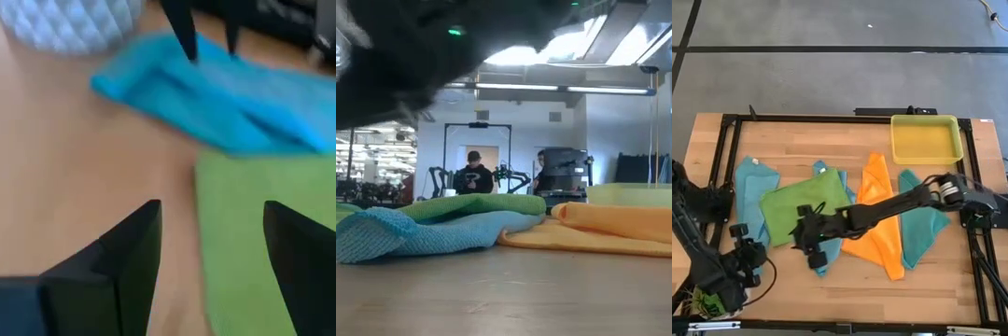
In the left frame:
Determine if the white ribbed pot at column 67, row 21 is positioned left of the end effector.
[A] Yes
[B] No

A

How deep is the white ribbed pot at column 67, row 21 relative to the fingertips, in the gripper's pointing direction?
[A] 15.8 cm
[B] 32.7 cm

A

